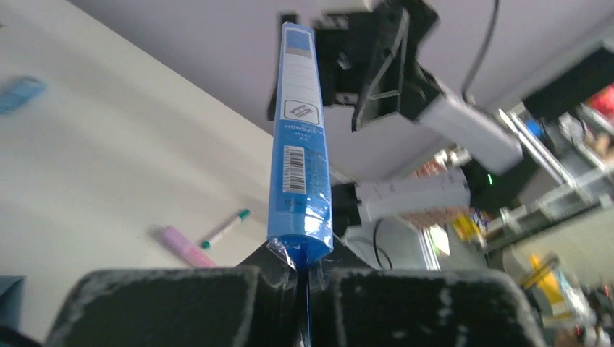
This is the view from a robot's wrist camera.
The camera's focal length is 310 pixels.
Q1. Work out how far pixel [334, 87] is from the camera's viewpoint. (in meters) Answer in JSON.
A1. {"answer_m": 0.355}

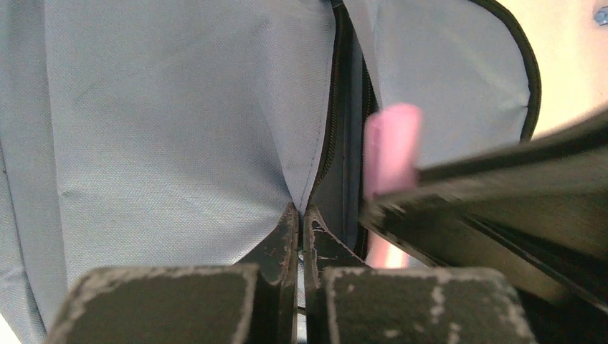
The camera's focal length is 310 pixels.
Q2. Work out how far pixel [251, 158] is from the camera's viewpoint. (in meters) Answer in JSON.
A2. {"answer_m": 0.192}

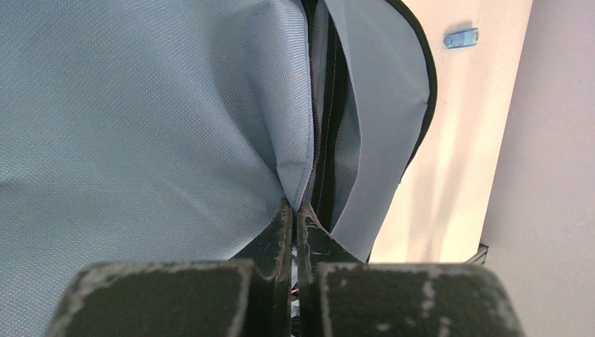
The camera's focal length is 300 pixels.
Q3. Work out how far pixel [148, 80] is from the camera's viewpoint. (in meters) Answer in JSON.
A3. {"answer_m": 0.165}

